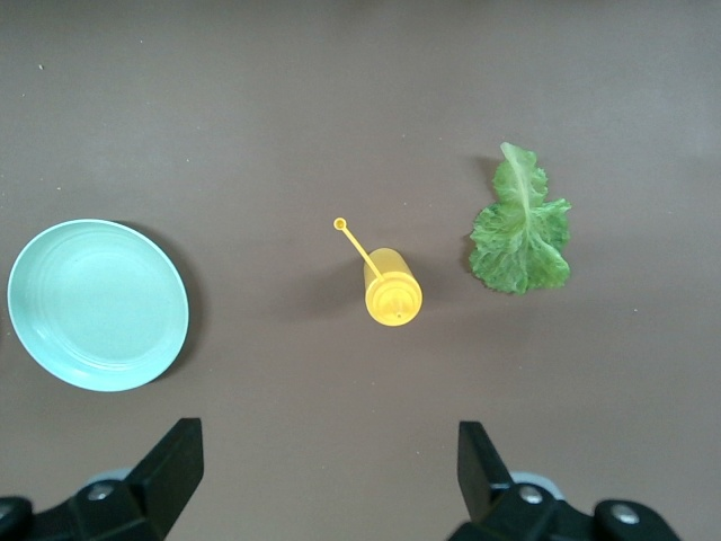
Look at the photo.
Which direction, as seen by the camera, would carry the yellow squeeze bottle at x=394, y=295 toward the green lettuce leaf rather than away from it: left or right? right
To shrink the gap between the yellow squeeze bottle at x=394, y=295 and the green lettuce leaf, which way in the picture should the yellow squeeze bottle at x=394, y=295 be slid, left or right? right
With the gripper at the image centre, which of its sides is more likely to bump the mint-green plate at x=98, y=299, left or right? left
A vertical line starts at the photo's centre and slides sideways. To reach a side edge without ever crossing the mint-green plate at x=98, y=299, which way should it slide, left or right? right
